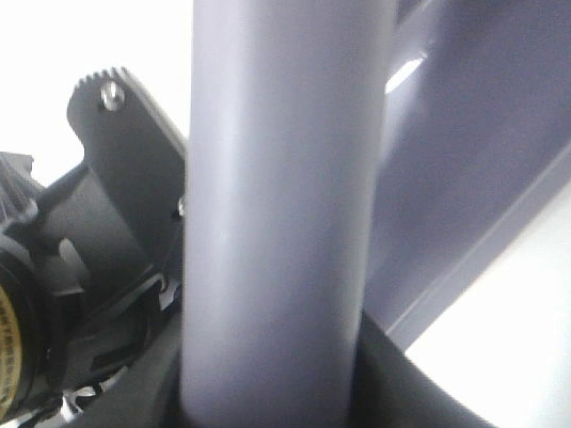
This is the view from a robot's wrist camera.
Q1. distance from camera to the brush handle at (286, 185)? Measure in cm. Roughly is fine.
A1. around 8 cm

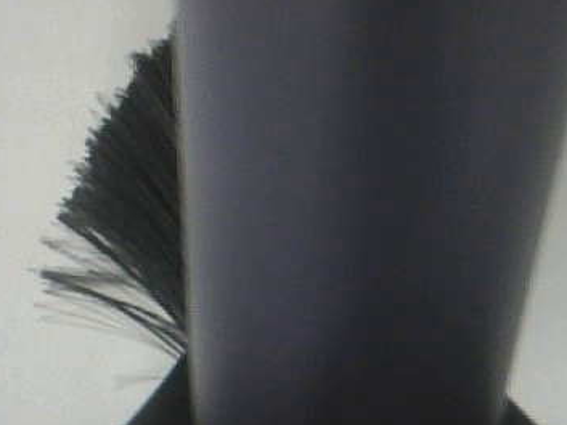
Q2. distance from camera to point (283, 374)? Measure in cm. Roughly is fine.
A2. around 8 cm

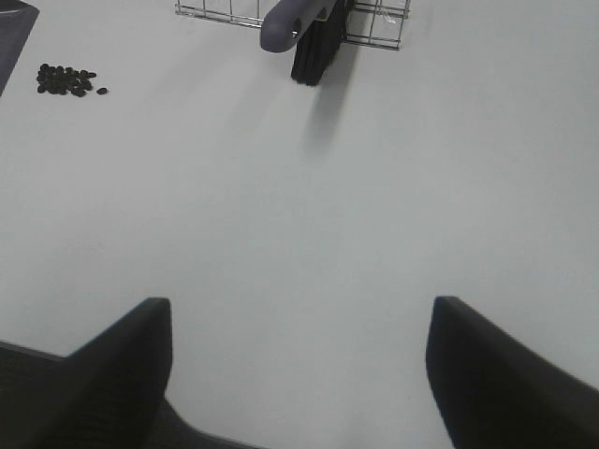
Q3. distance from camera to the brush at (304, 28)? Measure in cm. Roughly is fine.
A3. around 40 cm

